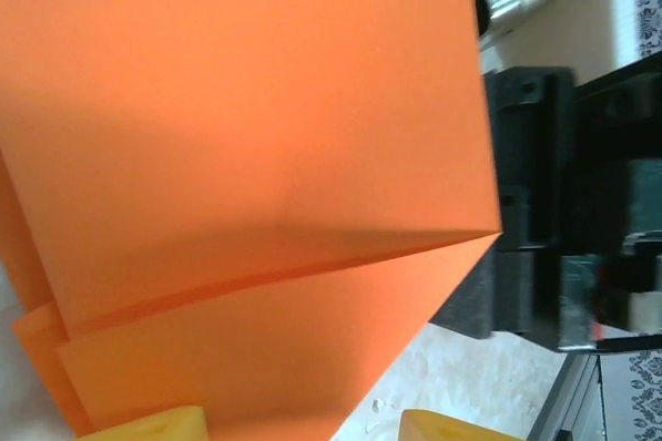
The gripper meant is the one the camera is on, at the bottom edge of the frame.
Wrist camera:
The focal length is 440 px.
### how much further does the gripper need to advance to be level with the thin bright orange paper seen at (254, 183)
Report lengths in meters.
0.011 m.

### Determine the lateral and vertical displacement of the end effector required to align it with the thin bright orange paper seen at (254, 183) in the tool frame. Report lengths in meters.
Left: 0.009 m; up: 0.051 m.

